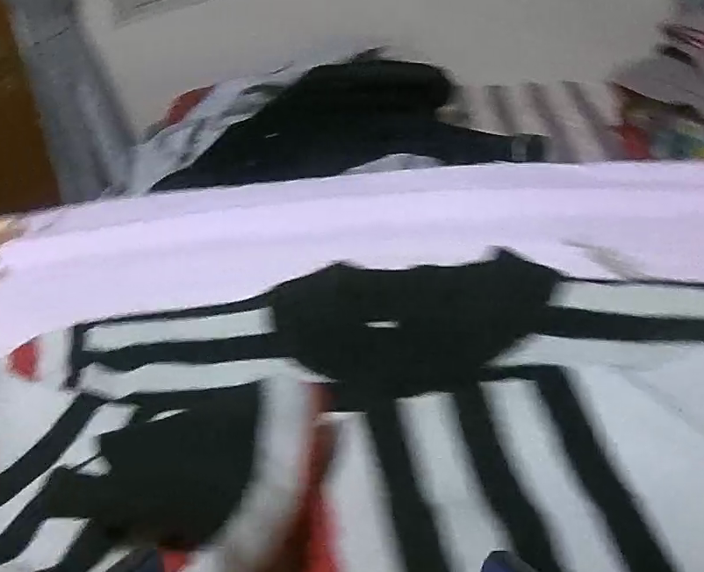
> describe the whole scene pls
A black and white striped garment with a black collar area lies across the foreground, with a blurry black, white and red piece of fabric over its lower left part. It sits on a pale pinkish-white surface. Behind that are a dark heap of clothing, some striped fabric and a light wall.
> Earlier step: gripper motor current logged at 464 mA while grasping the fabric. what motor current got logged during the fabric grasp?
It was logged at 464 mA.
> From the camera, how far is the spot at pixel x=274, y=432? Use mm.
261 mm
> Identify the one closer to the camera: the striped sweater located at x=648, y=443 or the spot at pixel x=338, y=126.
The striped sweater located at x=648, y=443
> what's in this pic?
A black and white striped garment with a dark collar is laid out on a pale surface, with more clothes or fabric piled behind it.
